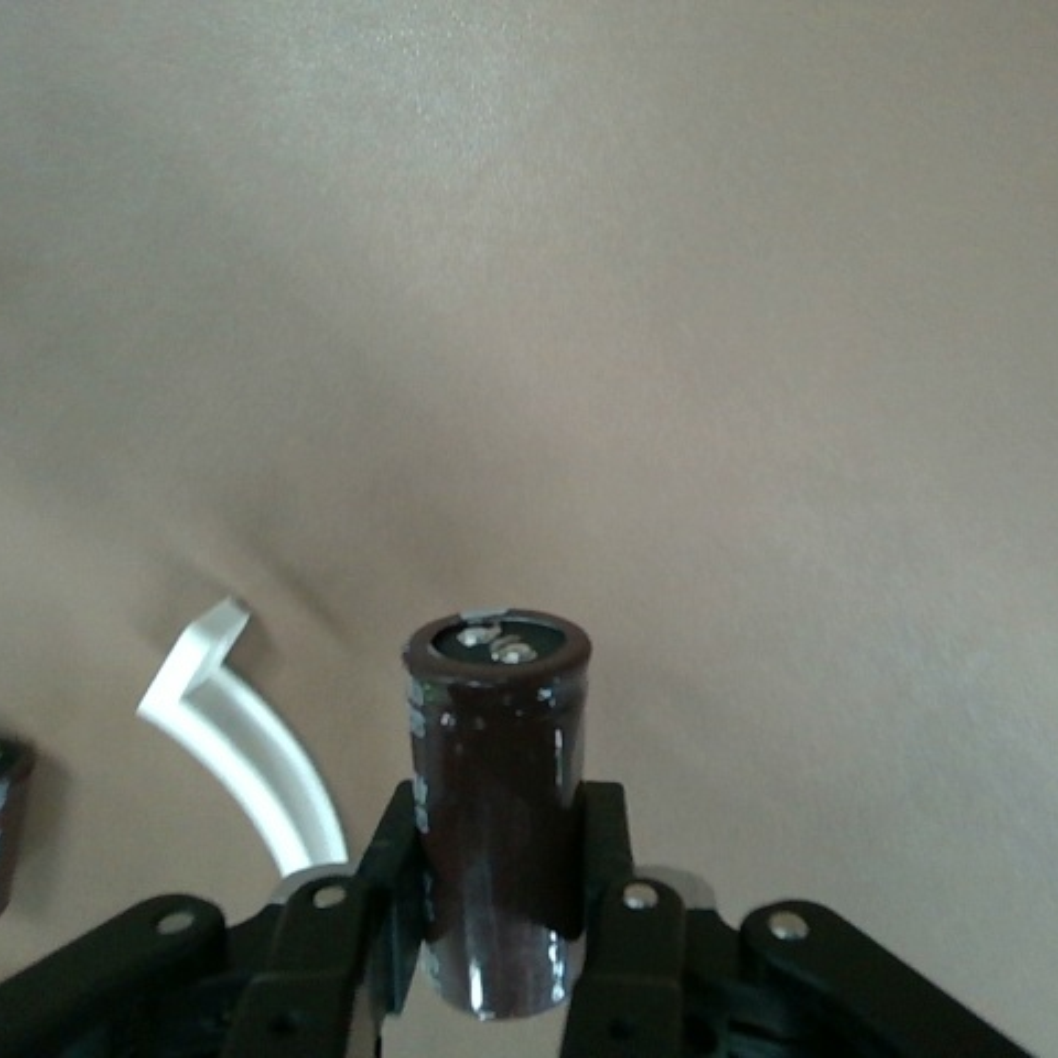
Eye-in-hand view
So that the arms' paths don't cross, which object should the left-hand arm in the image handle, the dark maroon capacitor at (497, 673) or the white curved strip at (197, 699)? The white curved strip
If a tracker's offset is estimated x minus true x (rightward positive), and it put the estimate on the dark maroon capacitor at (497, 673) when the truth was the white curved strip at (197, 699), is the offset positive or negative? Positive
If they were matching objects, which would take up more pixels in this wrist-camera shot, the dark maroon capacitor at (497, 673) or the white curved strip at (197, 699)? The dark maroon capacitor
Of the statements the dark maroon capacitor at (497, 673) is nearer or the white curved strip at (197, 699) is nearer, regarding closeness to the lens, which one holds? The dark maroon capacitor is nearer
